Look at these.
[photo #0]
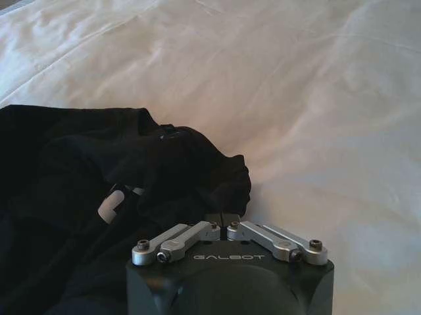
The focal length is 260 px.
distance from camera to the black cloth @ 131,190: 26 cm
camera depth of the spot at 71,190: 27 cm
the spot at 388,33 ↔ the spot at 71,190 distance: 59 cm
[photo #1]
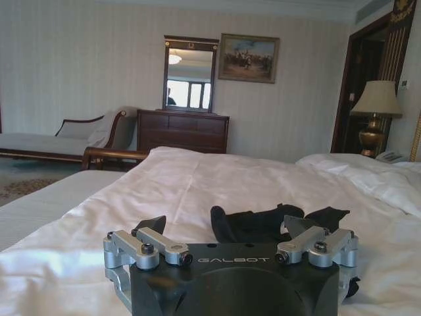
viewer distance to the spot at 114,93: 368 cm
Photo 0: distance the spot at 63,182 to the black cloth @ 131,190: 8 cm
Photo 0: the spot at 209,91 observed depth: 40 cm
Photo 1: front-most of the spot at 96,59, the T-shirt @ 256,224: the T-shirt @ 256,224
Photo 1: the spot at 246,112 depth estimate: 374 cm
